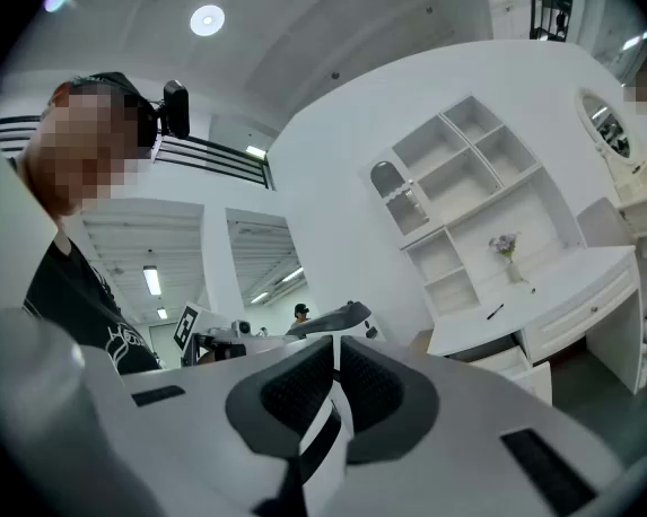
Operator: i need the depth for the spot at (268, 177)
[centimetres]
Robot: approx. 254.6 cm
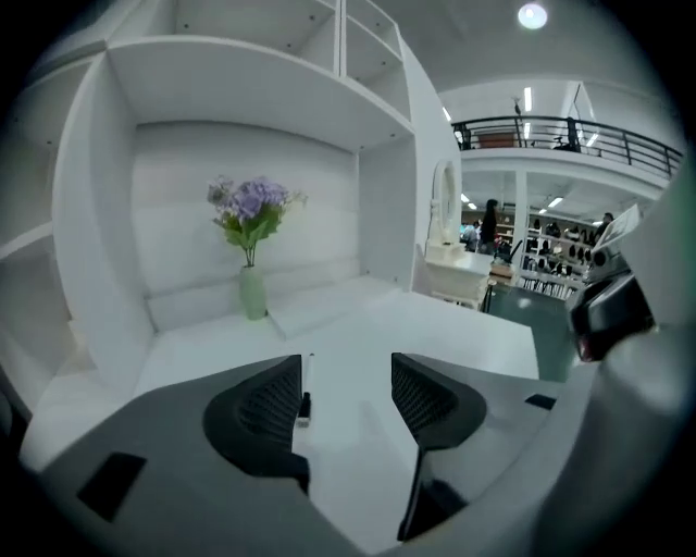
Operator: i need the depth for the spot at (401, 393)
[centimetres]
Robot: approx. 7.5 cm
